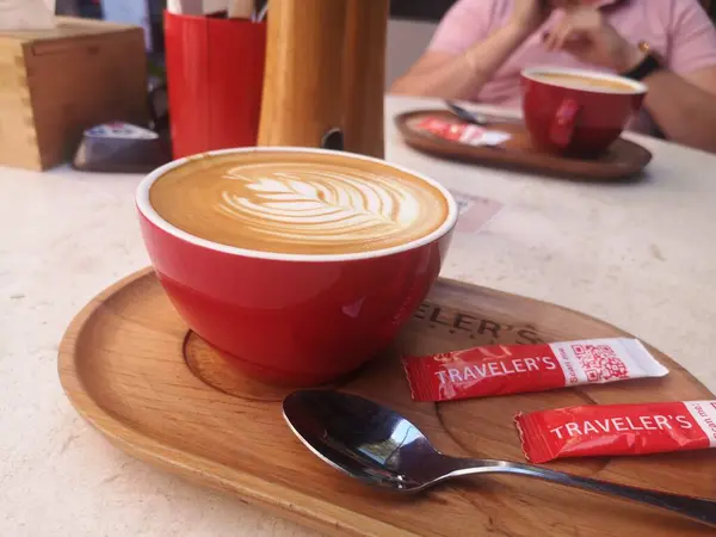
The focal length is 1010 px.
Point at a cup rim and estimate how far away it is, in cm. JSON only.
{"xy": [278, 255], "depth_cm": 34.0}
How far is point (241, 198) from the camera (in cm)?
39.0
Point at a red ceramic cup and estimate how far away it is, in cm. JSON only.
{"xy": [291, 294], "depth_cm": 34.5}
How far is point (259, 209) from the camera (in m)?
0.383
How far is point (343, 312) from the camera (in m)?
0.355
